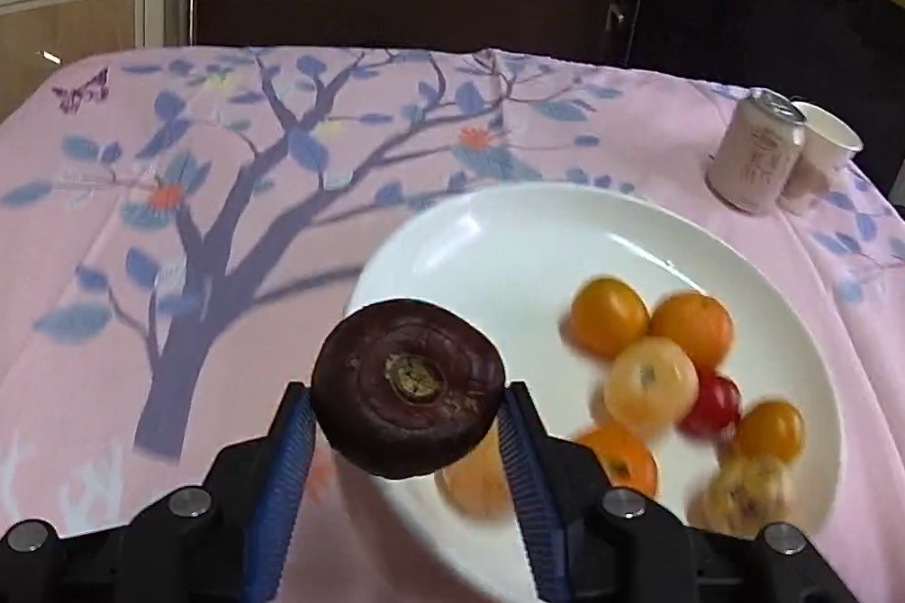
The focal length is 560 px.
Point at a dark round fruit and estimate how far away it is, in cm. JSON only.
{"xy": [410, 382], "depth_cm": 11.5}
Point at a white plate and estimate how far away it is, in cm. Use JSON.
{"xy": [504, 256], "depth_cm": 30.4}
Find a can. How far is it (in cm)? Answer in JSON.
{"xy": [755, 158], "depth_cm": 36.3}
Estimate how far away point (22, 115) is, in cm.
40.2
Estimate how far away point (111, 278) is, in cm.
28.3
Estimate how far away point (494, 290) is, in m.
0.291
